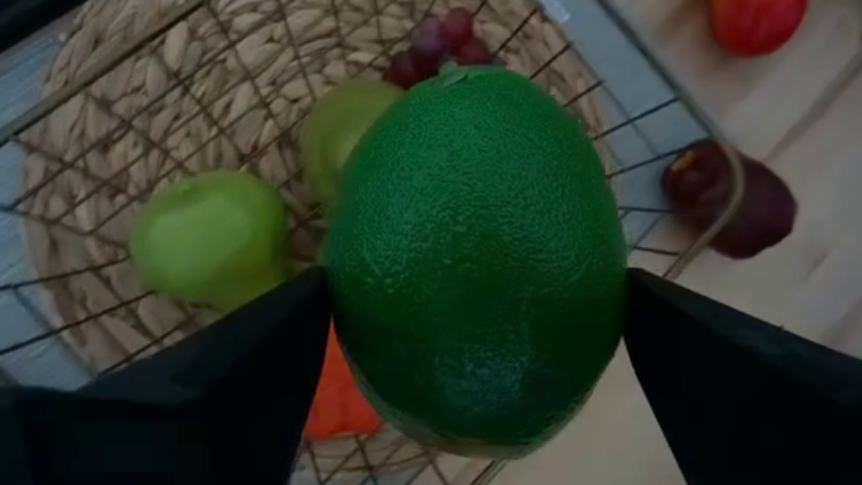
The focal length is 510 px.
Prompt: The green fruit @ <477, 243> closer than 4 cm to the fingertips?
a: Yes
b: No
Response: a

